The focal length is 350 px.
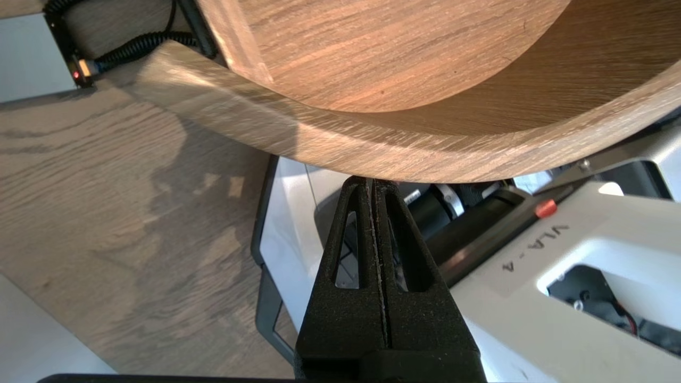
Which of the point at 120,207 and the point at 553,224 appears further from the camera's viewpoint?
the point at 120,207

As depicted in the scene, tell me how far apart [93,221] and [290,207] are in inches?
16.42

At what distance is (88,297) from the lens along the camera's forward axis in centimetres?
66.1

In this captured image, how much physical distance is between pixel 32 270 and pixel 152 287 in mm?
201

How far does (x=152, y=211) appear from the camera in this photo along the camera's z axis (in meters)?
0.66

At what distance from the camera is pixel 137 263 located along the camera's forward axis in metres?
0.67

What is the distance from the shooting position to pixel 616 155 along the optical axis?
300mm

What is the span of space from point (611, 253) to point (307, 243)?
0.35m

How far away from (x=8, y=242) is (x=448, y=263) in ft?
2.44

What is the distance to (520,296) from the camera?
240 millimetres

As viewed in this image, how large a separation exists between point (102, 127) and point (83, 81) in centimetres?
9.6

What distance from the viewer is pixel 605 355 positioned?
0.18 metres

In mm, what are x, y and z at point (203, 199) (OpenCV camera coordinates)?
(-270, 5, 676)

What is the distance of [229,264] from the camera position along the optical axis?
72.5 centimetres

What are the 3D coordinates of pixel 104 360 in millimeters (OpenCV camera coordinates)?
(-486, 338, 702)

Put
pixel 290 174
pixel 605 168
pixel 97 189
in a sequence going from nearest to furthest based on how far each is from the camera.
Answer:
pixel 605 168, pixel 290 174, pixel 97 189

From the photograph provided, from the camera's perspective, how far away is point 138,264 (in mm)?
672

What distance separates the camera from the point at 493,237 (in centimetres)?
31.2

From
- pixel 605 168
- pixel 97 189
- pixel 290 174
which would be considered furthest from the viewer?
pixel 97 189

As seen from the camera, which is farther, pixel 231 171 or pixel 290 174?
pixel 231 171

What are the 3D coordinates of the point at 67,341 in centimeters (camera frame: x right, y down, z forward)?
(-54.4, 28.8, 68.0)

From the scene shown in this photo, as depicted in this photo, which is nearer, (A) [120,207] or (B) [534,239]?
(B) [534,239]

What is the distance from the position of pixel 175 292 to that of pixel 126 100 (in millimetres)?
384
